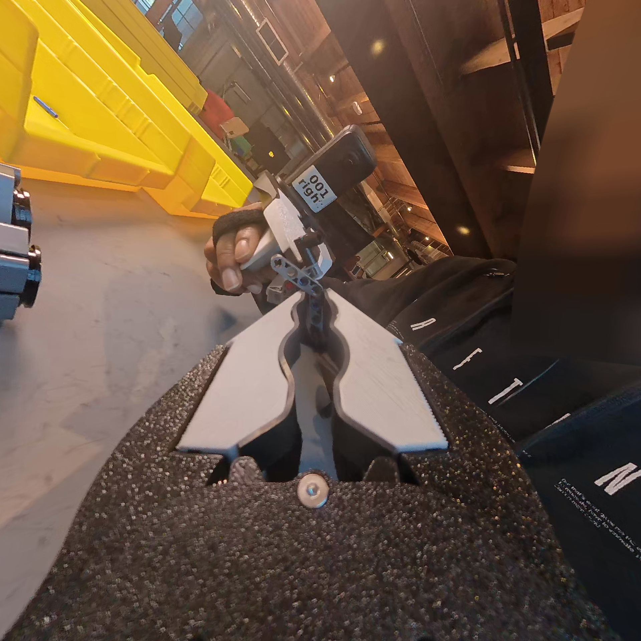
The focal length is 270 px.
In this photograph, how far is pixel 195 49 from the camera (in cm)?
406.1

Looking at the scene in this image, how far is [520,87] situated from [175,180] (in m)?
3.391

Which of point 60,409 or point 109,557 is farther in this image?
point 60,409

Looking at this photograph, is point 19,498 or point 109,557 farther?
point 19,498

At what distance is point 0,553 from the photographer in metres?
0.086

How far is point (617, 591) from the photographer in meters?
0.152

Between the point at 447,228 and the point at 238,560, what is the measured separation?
5.254 meters

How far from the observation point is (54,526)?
0.325ft

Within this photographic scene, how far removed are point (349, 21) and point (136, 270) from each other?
4224 millimetres

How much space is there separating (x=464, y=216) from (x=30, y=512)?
16.540 feet

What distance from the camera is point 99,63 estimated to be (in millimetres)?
302

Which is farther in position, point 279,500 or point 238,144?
point 238,144

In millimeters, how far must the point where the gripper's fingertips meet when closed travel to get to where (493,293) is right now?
256

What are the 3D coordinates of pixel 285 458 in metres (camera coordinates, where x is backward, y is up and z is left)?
(-0.215, -0.110, 0.028)

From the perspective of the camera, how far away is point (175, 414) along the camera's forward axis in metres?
0.071

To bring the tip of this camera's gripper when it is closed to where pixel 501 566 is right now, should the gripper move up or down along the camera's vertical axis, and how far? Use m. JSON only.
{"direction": "down", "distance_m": 0.054}

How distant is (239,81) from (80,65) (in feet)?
18.317

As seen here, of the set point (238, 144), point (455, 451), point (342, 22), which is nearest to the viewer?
point (455, 451)

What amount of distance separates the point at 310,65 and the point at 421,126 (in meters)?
2.821

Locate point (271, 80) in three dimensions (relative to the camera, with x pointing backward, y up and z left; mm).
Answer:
(-4657, 4160, 847)

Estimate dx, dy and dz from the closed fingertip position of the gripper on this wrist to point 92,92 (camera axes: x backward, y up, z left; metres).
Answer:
(-0.154, 0.245, 0.259)

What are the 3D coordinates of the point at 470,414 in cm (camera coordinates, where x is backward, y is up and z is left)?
(-7.2, -2.5, -4.0)

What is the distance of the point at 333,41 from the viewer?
157.67 inches

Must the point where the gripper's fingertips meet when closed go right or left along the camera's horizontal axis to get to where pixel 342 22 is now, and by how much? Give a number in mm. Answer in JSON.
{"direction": "right", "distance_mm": 243}

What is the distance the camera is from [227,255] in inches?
7.98

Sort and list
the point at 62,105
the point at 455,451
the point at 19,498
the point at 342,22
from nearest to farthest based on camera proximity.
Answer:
the point at 455,451, the point at 19,498, the point at 62,105, the point at 342,22

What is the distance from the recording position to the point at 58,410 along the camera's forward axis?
12.4 centimetres
